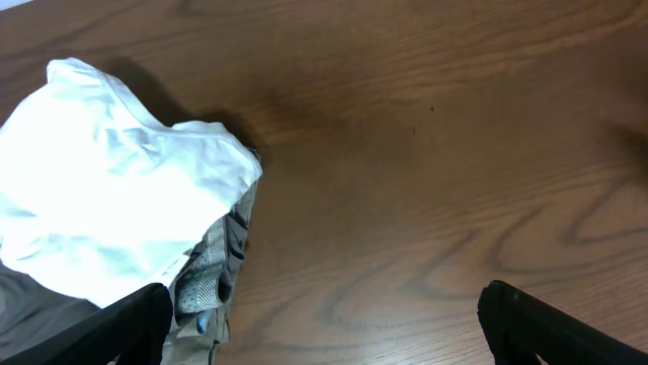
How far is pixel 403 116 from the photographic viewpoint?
429 mm

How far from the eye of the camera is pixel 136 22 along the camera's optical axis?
48.0 centimetres

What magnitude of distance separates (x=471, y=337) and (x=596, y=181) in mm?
244

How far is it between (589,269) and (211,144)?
17.70 inches

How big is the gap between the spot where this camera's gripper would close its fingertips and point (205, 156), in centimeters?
26.9

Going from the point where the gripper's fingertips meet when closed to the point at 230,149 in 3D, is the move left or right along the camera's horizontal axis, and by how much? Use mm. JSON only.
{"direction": "left", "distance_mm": 99}

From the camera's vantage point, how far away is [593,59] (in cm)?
43.0

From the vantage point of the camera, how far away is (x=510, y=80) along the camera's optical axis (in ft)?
1.41

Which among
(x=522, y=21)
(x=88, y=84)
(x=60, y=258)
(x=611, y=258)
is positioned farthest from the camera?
(x=522, y=21)

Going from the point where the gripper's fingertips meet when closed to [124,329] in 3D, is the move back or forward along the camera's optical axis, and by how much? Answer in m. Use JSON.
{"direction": "back", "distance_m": 0.021}

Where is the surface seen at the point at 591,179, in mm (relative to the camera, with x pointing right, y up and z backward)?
(325, 3, -400)

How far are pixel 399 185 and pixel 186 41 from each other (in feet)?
1.19

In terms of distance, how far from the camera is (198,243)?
349 mm

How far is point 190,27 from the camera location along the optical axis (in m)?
0.47

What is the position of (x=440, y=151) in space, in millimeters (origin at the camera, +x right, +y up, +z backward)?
(144, 39, -417)

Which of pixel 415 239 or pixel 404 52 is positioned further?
pixel 404 52

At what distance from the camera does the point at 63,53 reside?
477 millimetres

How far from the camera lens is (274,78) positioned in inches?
17.70

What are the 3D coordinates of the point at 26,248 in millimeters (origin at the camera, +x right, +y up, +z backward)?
(-280, -62, -303)

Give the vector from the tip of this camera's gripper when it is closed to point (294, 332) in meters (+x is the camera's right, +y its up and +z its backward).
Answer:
(-0.038, -0.142, -0.290)

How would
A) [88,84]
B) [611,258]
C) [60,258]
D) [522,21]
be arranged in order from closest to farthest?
[60,258]
[88,84]
[611,258]
[522,21]

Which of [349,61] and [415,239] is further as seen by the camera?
[349,61]

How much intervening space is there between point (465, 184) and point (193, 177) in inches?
12.35

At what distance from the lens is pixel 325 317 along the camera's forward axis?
38.7cm

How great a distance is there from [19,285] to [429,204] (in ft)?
1.50

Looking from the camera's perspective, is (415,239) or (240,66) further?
(240,66)

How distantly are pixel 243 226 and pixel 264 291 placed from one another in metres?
0.08
